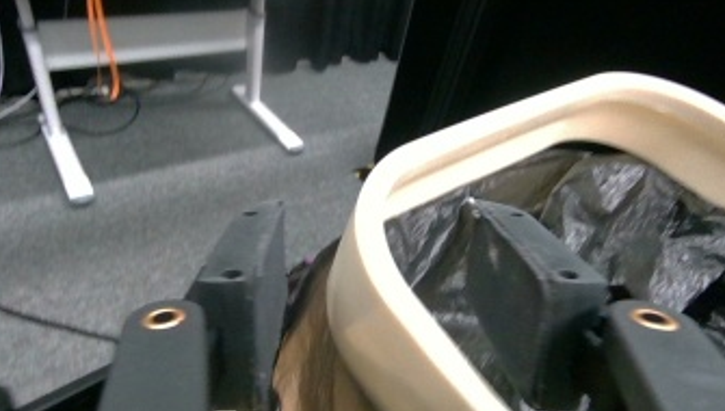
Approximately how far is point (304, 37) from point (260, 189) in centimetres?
98.9

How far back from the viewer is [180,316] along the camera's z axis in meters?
0.068

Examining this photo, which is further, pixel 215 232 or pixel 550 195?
pixel 215 232

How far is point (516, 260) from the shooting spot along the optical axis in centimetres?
8.6

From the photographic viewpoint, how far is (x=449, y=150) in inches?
6.56

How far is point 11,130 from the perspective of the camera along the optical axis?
1.509 m

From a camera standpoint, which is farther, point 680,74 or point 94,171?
point 94,171

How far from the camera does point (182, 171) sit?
1541 millimetres

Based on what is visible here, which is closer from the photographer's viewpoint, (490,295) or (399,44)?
(490,295)

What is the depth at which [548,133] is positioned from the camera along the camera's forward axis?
0.193 metres

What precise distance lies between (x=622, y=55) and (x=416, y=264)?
1.221m

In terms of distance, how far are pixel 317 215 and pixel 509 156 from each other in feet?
4.410

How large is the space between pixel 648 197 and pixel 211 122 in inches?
70.18

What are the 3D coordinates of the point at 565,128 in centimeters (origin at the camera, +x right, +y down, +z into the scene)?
(8.3, -3.1, 19.7)

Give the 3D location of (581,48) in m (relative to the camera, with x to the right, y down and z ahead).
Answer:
(0.547, -0.394, 1.219)

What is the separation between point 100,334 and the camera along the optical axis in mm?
1048

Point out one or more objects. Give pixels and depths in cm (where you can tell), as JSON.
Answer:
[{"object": "bag", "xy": [652, 221], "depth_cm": 17.8}, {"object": "ring", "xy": [392, 310]}]

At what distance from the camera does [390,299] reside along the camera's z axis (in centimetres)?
8.9
